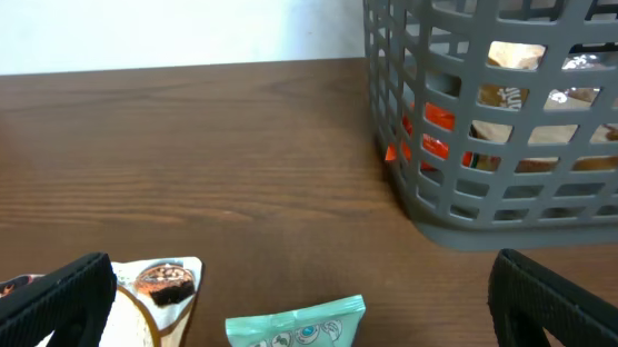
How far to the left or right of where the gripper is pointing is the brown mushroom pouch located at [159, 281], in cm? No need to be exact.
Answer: left 9 cm
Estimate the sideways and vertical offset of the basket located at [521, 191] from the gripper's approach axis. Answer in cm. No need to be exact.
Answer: right 15 cm / down 5 cm
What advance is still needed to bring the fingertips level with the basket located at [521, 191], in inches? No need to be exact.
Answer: 5 in
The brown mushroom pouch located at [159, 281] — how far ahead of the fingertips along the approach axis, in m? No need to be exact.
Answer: 0.12 m
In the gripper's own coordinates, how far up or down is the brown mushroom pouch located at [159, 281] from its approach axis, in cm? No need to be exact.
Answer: down 13 cm
